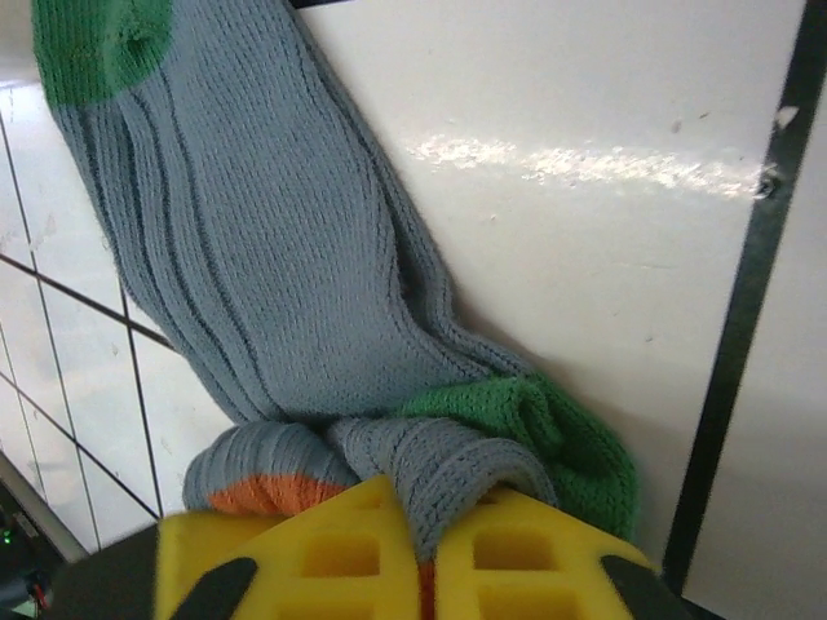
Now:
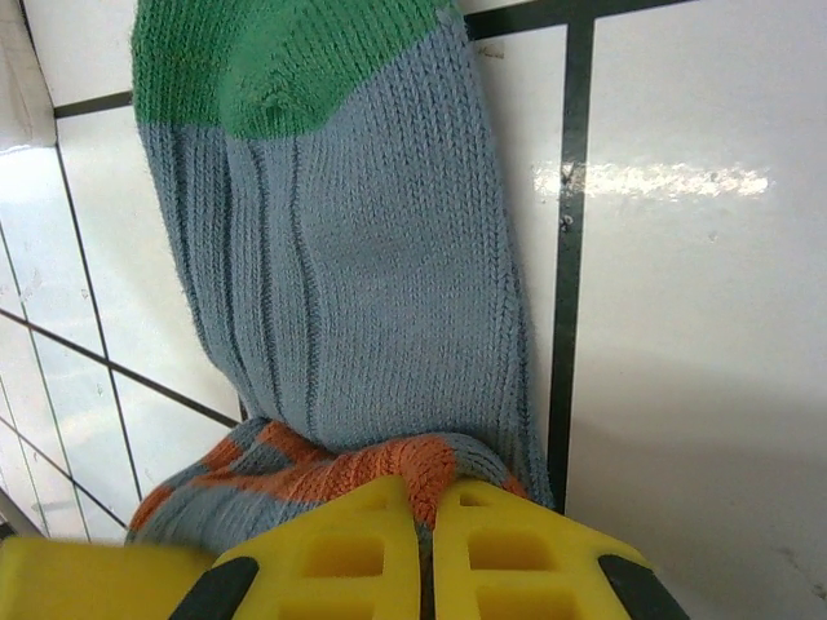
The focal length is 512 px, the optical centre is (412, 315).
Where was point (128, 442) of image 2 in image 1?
[142, 406]
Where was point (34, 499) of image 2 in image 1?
[30, 457]
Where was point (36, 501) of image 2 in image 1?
[33, 460]
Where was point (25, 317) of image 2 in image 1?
[34, 267]
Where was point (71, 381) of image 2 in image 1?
[82, 338]
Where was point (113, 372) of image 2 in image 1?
[132, 332]
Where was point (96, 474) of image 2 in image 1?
[102, 437]
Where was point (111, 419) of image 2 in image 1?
[125, 380]
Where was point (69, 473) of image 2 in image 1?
[72, 434]
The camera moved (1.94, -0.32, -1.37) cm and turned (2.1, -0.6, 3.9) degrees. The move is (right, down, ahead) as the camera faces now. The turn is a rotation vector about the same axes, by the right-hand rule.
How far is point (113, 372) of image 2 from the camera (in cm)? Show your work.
Same point in image 1: (132, 332)
Lens distortion: small
Without the rotation = (132, 332) rotated by (-2.1, 0.6, -3.9) degrees = (141, 369)
Shift in x = 141 − 113 = 28 px
Pixels from centre = 141 − 412 = -271 px
Depth = (focal length × move right − pixels from centre × move ahead) ÷ shift = (512 × 1.94 − (-271) × (-1.37)) ÷ 28 = (993.28 − 371.27) ÷ 28 = 622.01 ÷ 28 = 22.2 cm
